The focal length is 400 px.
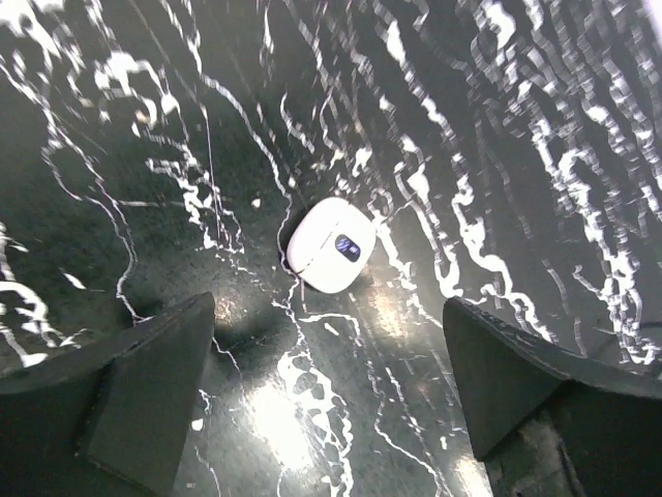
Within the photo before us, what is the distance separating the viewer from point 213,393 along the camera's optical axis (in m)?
0.216

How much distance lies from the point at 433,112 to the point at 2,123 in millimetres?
268

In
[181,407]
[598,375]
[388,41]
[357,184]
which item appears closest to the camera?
[598,375]

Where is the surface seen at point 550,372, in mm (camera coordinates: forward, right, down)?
(79, 43, 24)

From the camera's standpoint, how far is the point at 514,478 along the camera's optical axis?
9.1 centimetres

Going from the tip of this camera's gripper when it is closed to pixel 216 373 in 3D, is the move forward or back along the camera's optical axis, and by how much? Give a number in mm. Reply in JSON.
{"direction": "forward", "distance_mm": 69}

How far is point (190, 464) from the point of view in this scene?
0.206 meters

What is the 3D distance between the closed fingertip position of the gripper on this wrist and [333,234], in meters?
0.090

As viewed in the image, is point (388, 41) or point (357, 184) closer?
point (357, 184)

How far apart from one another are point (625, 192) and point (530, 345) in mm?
403

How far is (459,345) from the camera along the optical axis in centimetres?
13.0

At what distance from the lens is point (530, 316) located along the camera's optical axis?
0.323 meters

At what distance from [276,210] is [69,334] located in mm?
125

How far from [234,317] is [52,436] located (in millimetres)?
163

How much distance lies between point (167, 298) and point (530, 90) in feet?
1.149

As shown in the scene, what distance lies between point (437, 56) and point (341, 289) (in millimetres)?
209

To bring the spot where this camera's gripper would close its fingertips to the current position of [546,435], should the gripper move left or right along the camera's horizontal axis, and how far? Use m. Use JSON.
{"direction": "right", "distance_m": 0.044}

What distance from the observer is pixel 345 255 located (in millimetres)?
235

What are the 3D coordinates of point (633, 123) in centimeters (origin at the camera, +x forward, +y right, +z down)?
(42.7, 32.2, -13.8)

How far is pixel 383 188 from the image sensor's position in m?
0.280

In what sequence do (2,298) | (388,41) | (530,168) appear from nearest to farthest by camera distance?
(2,298)
(388,41)
(530,168)

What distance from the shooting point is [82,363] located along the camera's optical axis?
0.080 m

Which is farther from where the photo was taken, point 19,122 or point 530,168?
point 530,168

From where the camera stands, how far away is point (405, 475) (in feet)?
0.844

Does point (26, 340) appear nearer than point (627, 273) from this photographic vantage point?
Yes

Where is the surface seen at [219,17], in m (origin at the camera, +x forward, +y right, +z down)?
(0.247, -0.070, -0.145)

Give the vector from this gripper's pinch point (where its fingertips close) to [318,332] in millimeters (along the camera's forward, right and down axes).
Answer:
(96, -7, 30)
